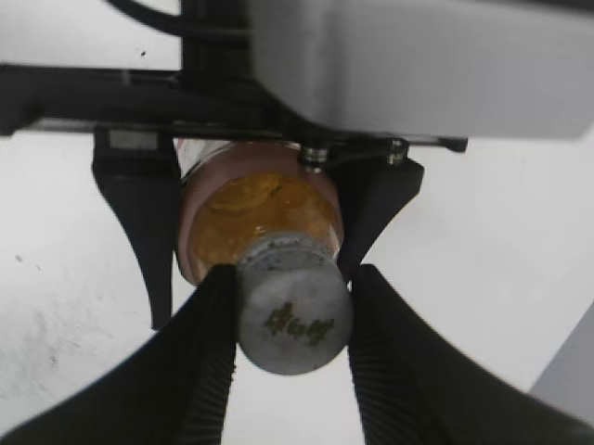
Grasp planning: width of the grey cap at pixel (295, 305)? No need to be exact.

1 inch

Which is closest to the camera between the bottle at pixel (261, 215) and the grey cap at pixel (295, 305)?
Options: the grey cap | the bottle

the grey cap

